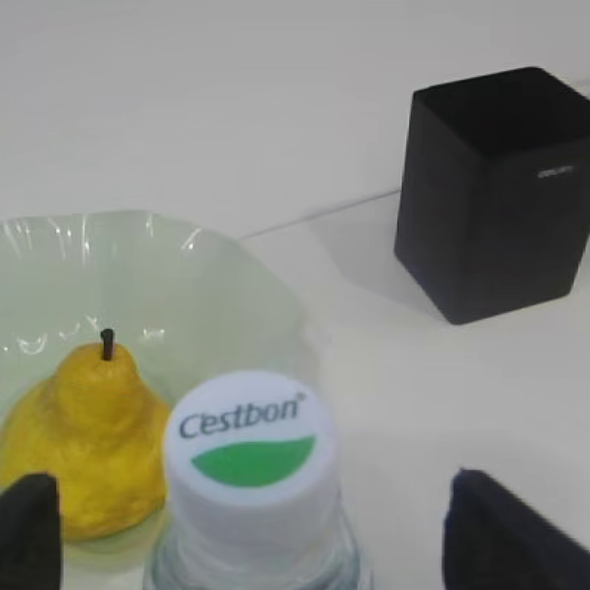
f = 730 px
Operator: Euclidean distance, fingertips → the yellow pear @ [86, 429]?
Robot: 15.7 cm
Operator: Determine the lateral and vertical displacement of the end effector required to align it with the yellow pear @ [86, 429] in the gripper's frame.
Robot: 5.9 cm to the left / 5.6 cm down
